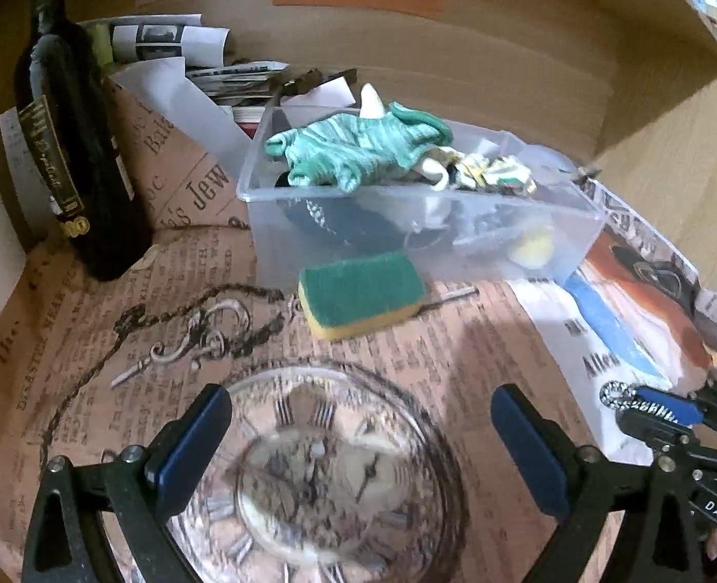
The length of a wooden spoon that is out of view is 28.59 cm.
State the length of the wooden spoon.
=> 28.59 cm
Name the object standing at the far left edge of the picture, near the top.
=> It is a dark glass bottle with a black and gold label.
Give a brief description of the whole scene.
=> A robot gripper reaches over a surface covered in a brownish newspaper-style print. A sponge lies in front of a clear plastic container filled with fabric items, with a dark bottle standing to the left. Papers are piled at the back against a wooden panel.
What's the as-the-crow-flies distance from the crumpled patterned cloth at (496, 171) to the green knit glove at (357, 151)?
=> About 101 mm.
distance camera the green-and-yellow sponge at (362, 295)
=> About 163 mm.
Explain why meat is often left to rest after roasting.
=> Resting lets the juices settle back through the meat, so less runs out when it is carved.
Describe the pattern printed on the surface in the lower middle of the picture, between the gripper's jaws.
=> An ornate clock face with Roman numerals
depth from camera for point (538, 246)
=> About 202 mm.
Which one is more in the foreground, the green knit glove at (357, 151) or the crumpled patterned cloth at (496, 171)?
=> The green knit glove.
